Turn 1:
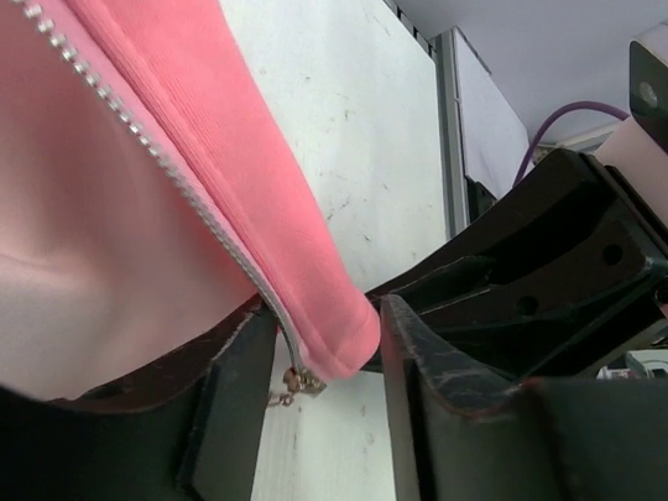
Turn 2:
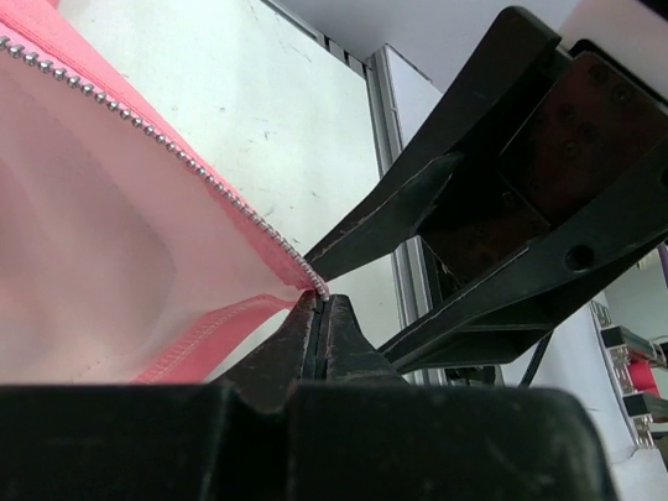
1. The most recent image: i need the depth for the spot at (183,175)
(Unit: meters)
approximately 0.172 metres
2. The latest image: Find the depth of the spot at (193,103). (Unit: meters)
approximately 0.312 metres
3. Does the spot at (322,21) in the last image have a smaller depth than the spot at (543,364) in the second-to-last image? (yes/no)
no
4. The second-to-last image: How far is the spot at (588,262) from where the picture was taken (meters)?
approximately 0.168 metres
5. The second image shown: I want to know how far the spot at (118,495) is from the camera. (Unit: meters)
approximately 0.030 metres
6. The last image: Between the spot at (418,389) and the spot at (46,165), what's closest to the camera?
the spot at (418,389)
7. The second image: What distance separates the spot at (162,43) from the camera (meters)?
approximately 0.312 metres
